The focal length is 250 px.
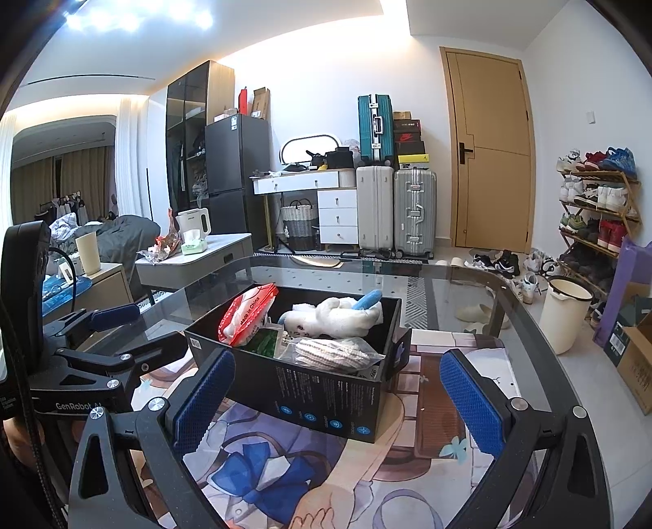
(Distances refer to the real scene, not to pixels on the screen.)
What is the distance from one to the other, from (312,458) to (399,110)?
2614 mm

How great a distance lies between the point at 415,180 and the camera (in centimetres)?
176.1

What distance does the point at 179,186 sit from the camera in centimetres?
244.0

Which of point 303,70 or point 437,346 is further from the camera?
point 303,70

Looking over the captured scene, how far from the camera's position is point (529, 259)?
164.4 cm

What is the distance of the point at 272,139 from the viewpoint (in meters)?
2.371

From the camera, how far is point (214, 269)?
3.865 feet

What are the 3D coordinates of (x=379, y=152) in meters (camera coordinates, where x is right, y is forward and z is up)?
(0.338, 1.813, 1.052)

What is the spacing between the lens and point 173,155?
2.296 metres

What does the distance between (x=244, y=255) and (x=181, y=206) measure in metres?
1.916

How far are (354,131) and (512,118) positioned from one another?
65.74 inches

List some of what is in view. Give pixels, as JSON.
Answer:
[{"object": "white bucket", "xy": [567, 313]}]

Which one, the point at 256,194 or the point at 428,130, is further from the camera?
the point at 256,194

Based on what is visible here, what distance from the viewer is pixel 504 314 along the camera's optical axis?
339mm

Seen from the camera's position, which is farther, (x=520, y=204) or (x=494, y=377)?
(x=520, y=204)

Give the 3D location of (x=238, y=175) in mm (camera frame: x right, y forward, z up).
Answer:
(-962, 2128, 1028)

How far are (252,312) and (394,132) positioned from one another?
2.140 metres

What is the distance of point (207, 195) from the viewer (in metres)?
2.367
